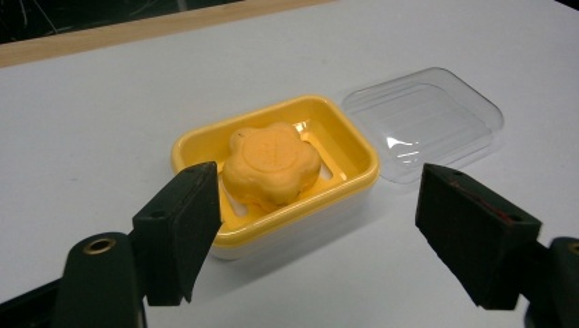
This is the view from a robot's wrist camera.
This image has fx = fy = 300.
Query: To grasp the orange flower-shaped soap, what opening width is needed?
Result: 6.1 cm
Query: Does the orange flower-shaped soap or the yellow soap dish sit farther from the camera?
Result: the yellow soap dish
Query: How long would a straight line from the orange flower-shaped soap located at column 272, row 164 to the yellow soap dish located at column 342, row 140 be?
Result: 7.0 cm
